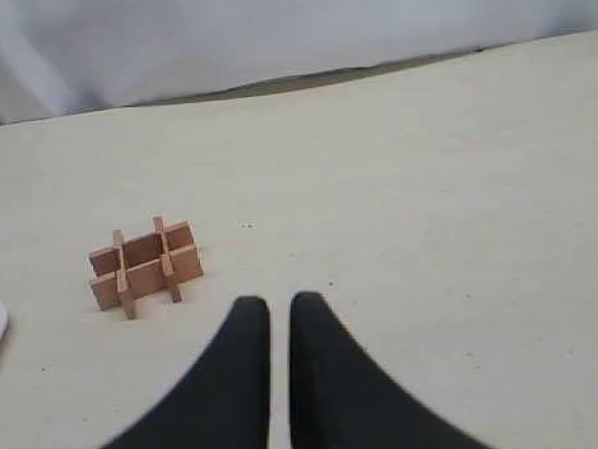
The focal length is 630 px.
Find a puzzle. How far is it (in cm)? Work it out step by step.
Location: (152, 263)
Endpoints: (90, 284), (196, 251)
Apparent size = sqrt((196 - 90)^2 + (284 - 251)^2) = 111 px
Real size: about 7.5 cm
Depth = focal length * real size / apparent size = 630 * 7.5 / 111 = 42.6 cm
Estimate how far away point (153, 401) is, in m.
0.355
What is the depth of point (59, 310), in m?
0.437
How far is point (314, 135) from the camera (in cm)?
57.0
